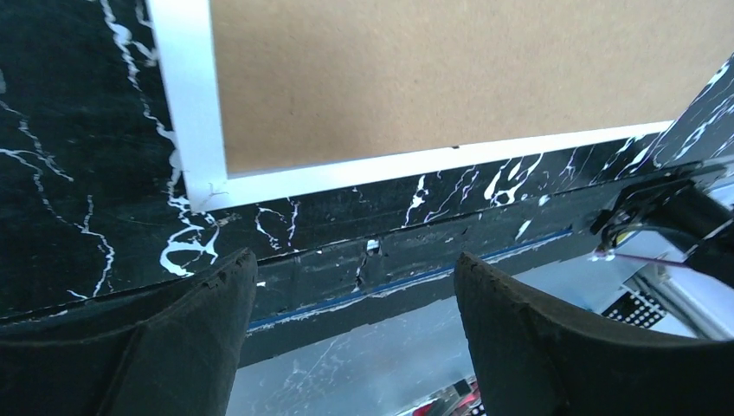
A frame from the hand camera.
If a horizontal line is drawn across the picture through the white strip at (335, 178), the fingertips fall below it.
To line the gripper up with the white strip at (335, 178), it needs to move 1 cm to the left.
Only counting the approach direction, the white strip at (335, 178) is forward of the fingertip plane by 4 cm.
